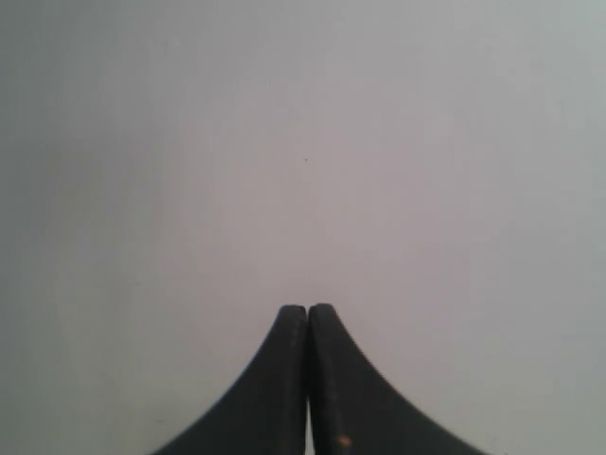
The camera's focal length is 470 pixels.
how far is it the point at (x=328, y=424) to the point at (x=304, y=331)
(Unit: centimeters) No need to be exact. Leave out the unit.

3

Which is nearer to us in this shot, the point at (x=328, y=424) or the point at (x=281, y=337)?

point at (x=328, y=424)

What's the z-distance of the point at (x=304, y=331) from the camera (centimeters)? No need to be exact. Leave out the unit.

10

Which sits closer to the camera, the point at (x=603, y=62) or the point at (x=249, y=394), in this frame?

point at (x=249, y=394)

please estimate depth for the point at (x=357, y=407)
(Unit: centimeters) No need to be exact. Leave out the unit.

7

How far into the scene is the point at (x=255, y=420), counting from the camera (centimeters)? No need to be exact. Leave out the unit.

7

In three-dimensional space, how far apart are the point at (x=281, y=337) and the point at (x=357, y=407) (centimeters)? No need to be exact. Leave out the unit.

3

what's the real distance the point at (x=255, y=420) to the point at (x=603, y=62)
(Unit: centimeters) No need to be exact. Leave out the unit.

36

